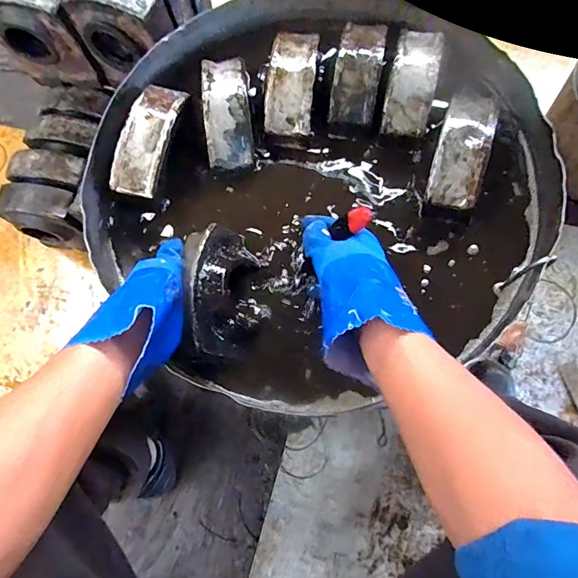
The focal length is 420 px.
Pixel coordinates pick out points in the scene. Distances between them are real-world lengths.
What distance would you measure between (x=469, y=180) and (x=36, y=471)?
0.511 m

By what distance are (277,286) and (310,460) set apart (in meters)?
0.403

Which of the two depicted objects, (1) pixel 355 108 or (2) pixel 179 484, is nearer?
(1) pixel 355 108

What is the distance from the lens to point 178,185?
583mm

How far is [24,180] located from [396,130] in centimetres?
70.1

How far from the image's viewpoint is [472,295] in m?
0.510

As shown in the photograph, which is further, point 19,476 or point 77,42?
point 77,42

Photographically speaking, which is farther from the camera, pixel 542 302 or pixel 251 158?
pixel 542 302

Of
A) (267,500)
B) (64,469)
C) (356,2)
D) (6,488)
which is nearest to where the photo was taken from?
(6,488)

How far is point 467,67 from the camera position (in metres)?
0.568

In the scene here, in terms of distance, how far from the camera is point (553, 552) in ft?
0.624

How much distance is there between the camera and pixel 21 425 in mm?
307

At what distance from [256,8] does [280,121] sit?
20.0 cm

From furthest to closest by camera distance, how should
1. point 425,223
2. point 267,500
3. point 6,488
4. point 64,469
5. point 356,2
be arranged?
point 267,500
point 356,2
point 425,223
point 64,469
point 6,488

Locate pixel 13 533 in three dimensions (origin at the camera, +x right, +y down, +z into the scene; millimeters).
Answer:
(-183, 162, 280)

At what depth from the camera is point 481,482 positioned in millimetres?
244

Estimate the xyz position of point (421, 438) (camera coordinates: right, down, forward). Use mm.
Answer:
(93, 105, 297)

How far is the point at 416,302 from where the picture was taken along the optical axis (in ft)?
1.685

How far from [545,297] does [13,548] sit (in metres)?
0.881

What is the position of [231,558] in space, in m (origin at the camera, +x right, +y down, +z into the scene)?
(-0.102, 0.475, 0.744)

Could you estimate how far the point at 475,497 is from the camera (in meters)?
0.244

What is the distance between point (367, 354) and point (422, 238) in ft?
0.771

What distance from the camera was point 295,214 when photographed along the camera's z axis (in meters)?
0.556
